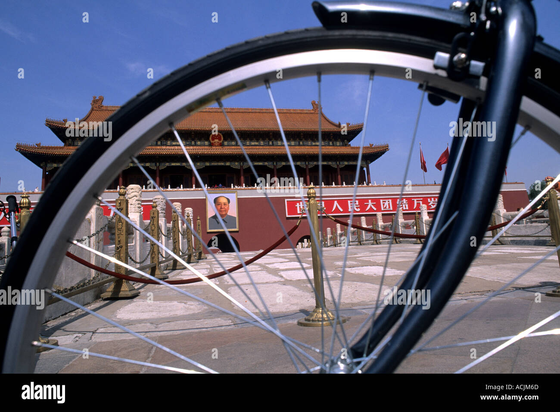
Need depth of the red velvet rope at (182, 281) from the camera. 222 cm
How long is the brass stanchion post at (22, 226) physically? 100 cm
Depth of the brass stanchion post at (22, 226) from the viewer? 254 cm
